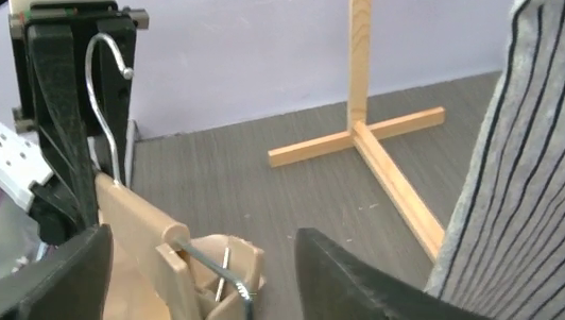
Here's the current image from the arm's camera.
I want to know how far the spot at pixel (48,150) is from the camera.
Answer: Depth: 11.4 inches.
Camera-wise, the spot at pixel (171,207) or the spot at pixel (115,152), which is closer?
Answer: It looks like the spot at pixel (115,152) is nearer.
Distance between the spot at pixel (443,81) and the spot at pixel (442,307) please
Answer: ~31.4 inches
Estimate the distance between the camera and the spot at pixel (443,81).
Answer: Roughly 32.7 inches from the viewpoint.
